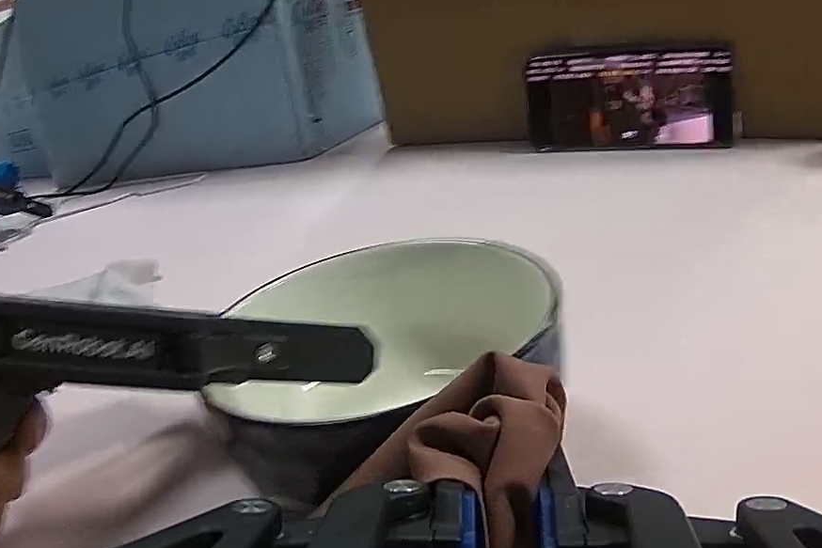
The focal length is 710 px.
the phone real width: 81 mm
the brown cloth depth estimate: 124 mm
farther of the bowl and the phone: The phone
